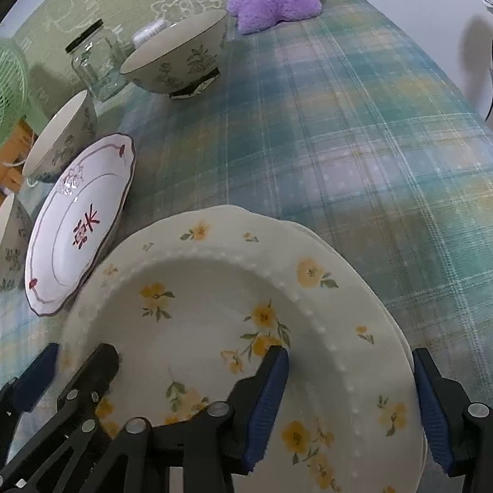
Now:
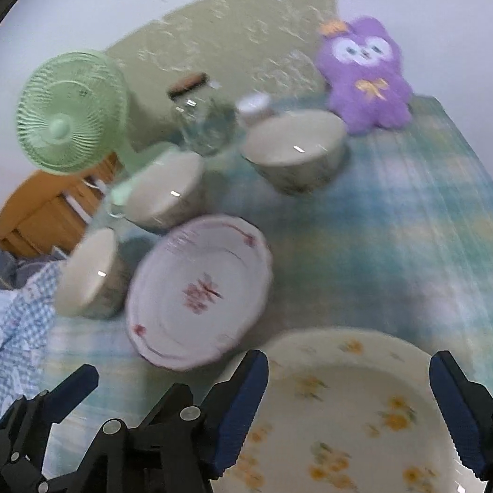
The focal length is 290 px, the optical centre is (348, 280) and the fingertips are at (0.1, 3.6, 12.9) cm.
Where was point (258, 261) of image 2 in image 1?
[126, 169]
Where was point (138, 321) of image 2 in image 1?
[32, 274]
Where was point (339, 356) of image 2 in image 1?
[179, 246]
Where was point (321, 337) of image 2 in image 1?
[164, 226]
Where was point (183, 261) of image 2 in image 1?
[72, 198]
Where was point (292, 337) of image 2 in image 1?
[135, 234]
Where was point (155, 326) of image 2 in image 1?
[48, 275]
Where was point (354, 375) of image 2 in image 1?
[200, 273]
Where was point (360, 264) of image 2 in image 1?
[242, 144]
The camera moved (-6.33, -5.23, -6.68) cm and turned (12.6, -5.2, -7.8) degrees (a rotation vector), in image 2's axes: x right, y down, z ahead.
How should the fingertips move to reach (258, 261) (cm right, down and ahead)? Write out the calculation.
Match in image 1: (126, 169)
Lens distortion: too large to triangulate
Depth by eye ≈ 26.3 cm
Right of the camera ≈ -8.4 cm
Down from the camera ≈ -1.8 cm
Offset = (right, down, depth) - fingertips = (-8.4, -1.8, 26.3) - (0.1, 3.6, 12.9) = (-8.5, -5.4, 13.4) cm
Between the fingers? no
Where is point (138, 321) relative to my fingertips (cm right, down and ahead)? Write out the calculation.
Match in image 1: (32, 274)
Lens distortion: too large to triangulate
Depth by eye ≈ 24.1 cm
Right of the camera ≈ -21.8 cm
Down from the camera ≈ 4.2 cm
Offset = (right, down, depth) - fingertips = (-21.8, 4.2, 24.1) - (0.1, 3.6, 12.9) = (-21.9, 0.6, 11.2) cm
Between the fingers? no
